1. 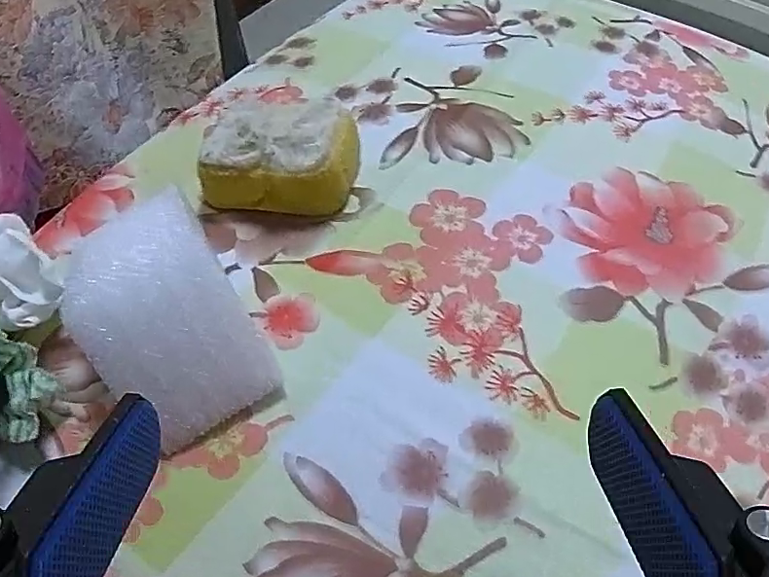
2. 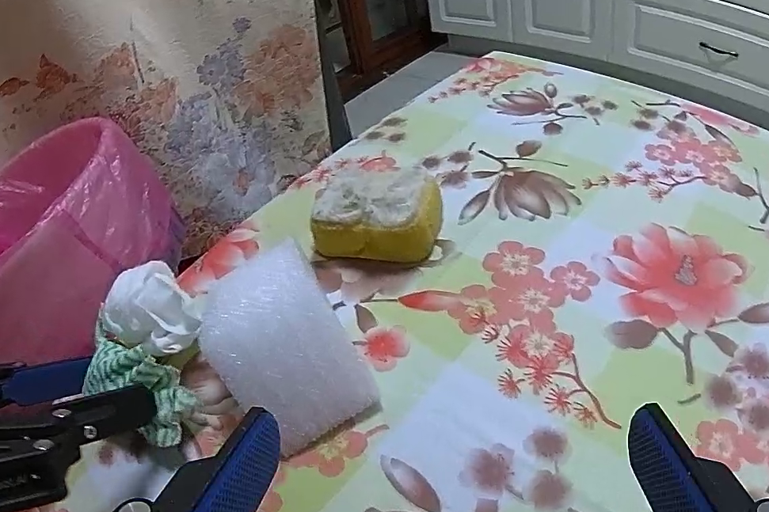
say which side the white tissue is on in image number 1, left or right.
left
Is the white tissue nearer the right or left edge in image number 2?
left
